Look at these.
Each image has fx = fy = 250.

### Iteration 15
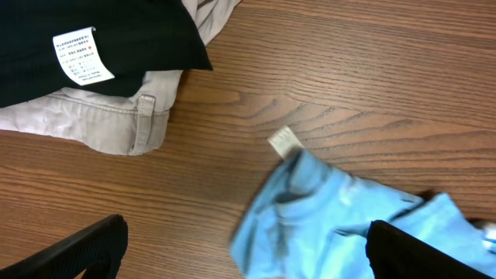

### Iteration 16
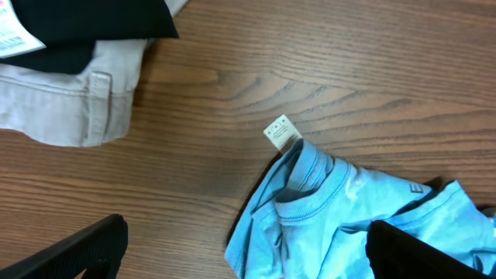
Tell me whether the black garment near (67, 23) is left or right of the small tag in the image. Left.
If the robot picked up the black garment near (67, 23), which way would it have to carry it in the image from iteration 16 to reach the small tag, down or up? Down.
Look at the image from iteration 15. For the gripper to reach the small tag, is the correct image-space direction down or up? Up.
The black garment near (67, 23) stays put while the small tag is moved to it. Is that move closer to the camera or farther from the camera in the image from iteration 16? Closer.
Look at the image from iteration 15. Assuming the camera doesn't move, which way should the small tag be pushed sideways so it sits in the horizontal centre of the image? Right.
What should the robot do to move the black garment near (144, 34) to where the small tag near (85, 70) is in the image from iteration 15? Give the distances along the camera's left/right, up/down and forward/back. Left: 0.040 m / down: 0.021 m / forward: 0.003 m.
